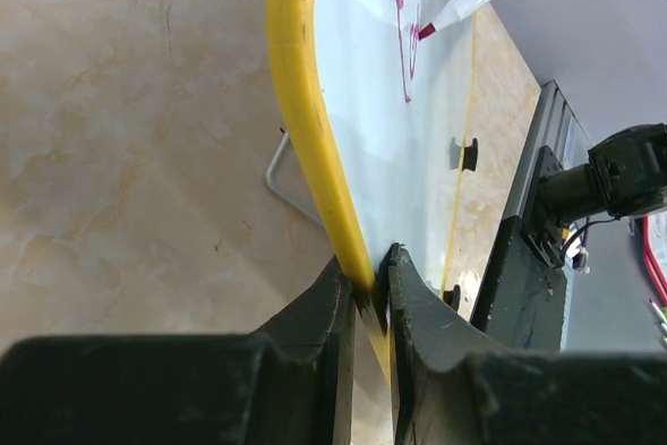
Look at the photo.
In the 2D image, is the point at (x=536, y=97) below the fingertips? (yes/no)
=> No
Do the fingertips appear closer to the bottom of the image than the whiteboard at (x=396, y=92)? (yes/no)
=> Yes
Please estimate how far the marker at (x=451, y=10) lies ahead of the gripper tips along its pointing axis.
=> Roughly 69 millimeters
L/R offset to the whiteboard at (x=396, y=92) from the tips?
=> Right 7 millimeters
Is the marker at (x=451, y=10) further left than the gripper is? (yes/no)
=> No
